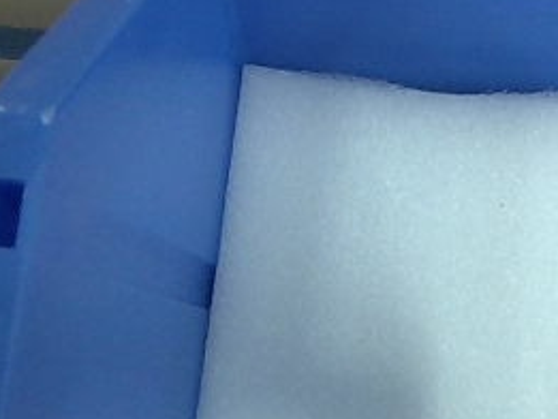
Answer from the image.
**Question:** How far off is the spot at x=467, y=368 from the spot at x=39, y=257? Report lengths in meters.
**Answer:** 0.124

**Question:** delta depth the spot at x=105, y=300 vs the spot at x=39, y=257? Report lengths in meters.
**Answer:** 0.029

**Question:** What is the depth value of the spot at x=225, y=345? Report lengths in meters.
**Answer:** 0.251

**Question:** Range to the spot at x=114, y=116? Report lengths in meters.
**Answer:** 0.180

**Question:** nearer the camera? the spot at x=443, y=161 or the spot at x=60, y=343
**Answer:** spot at x=60, y=343

